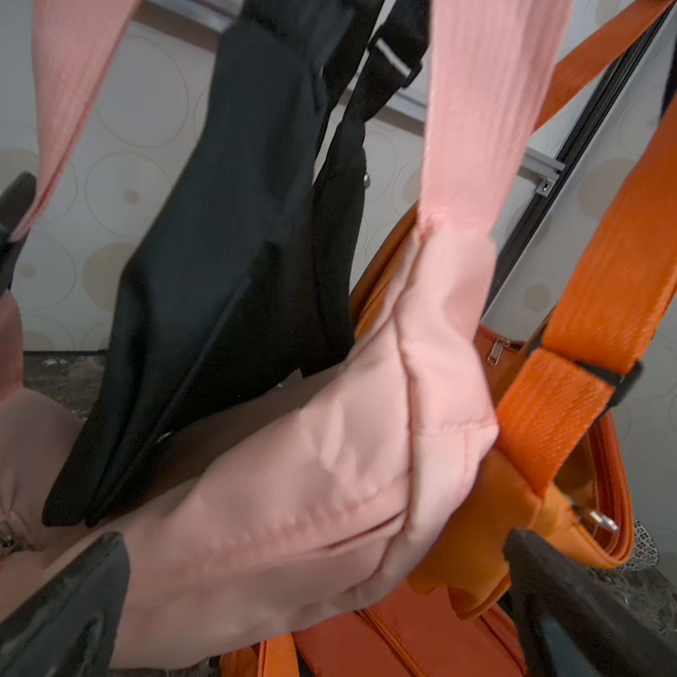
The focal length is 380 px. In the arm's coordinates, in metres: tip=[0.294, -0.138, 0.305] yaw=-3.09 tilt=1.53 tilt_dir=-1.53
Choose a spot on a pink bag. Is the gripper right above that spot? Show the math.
Pink bag: pixel (276, 497)
Going straight down, the gripper lands at: (303, 576)
Offset right in the image ≈ -0.011 m
Offset up in the image ≈ 0.013 m
Image right, in the arm's axes = (cos(yaw), sin(yaw)) = (cos(-3.09), sin(-3.09)) = (-0.999, -0.052)
Image up, in the arm's axes = (-sin(yaw), cos(yaw)) = (0.052, -0.999)
Move = offset right × image right + offset up × image up = -0.011 × (-0.999, -0.052) + 0.013 × (0.052, -0.999) = (0.012, -0.012) m
Target = tip + move = (0.294, -0.138) + (0.012, -0.012) = (0.306, -0.150) m
Distance to move = √(0.012² + (-0.012)²) = 0.017 m
Lined up (within 0.02 m)? 0.017 < 0.02, so yes
